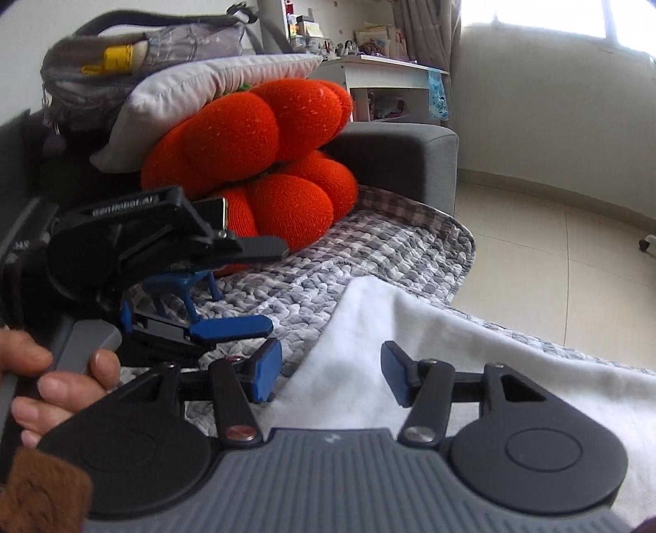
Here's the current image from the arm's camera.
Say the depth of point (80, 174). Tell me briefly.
46.3 cm, roughly.
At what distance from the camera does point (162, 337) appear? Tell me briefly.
Looks like 18.3 cm.
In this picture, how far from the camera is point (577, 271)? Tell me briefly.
That's 90.8 cm.
